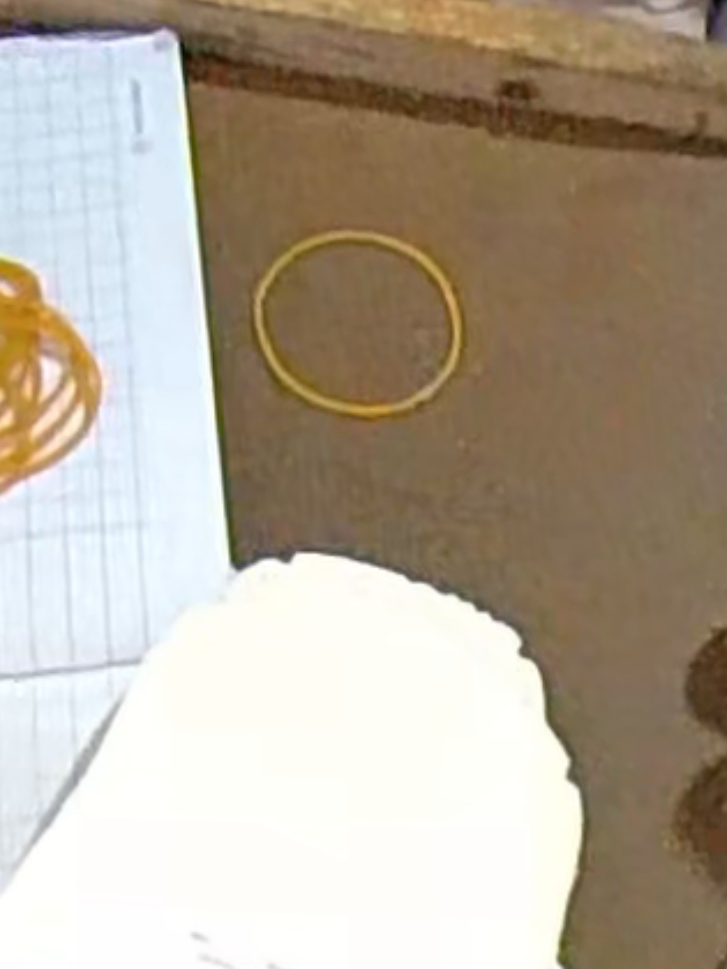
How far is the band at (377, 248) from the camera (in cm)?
39.9
